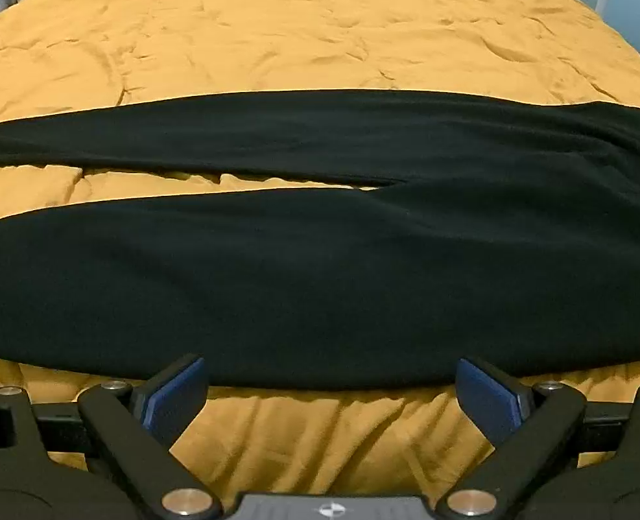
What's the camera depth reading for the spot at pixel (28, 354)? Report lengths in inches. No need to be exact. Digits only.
10
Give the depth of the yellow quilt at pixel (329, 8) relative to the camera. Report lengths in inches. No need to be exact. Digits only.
32
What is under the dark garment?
A yellow quilt
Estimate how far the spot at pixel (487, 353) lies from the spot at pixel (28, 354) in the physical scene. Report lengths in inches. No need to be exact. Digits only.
11
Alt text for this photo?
A pair of black pants lies on a yellow quilted bedspread in front of an open robotic gripper.
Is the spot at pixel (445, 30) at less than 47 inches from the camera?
Yes
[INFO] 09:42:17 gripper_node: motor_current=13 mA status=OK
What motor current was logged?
The logged motor current was 13 mA.
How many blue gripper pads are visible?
There are two blue gripper pads.
